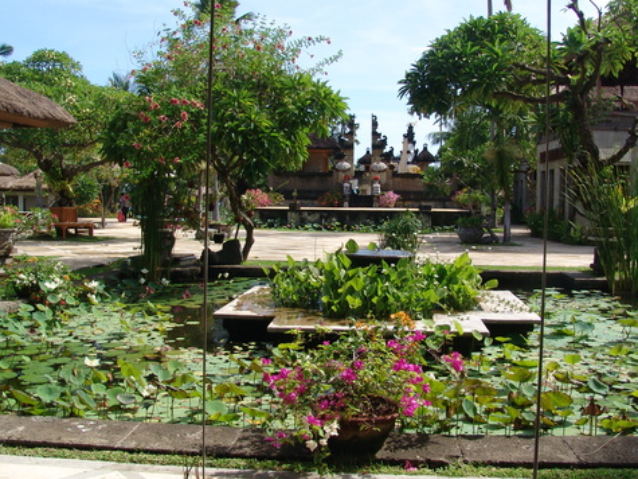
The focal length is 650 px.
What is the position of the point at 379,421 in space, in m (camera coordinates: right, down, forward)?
(0.23, 0.70, 2.51)

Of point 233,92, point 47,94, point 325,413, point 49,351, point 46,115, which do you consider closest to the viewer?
point 325,413

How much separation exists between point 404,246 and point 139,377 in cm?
631

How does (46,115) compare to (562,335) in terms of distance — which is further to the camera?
(46,115)

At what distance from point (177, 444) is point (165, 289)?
556 cm

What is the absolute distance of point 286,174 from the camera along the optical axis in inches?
1052

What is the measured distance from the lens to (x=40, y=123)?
10.0 metres

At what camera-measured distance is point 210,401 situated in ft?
10.0

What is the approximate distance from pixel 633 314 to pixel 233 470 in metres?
4.88

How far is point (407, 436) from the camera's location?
8.97 feet

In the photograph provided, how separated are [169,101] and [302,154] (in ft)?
6.40

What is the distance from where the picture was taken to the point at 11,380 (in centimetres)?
400

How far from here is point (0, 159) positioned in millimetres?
31350

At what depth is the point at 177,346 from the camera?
16.7 ft

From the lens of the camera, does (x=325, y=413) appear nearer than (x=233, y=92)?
Yes

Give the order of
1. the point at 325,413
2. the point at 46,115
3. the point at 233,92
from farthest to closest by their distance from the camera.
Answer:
1. the point at 46,115
2. the point at 233,92
3. the point at 325,413

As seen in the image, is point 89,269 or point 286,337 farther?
point 89,269

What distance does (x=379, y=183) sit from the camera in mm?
25057

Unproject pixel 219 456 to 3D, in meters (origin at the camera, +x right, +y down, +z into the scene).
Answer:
(-0.39, 0.85, 2.59)

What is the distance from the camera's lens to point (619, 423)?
2916 mm

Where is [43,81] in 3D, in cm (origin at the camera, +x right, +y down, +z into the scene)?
(-854, -490, 2037)

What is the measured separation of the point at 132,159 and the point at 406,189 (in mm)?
20208

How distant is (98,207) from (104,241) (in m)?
13.5
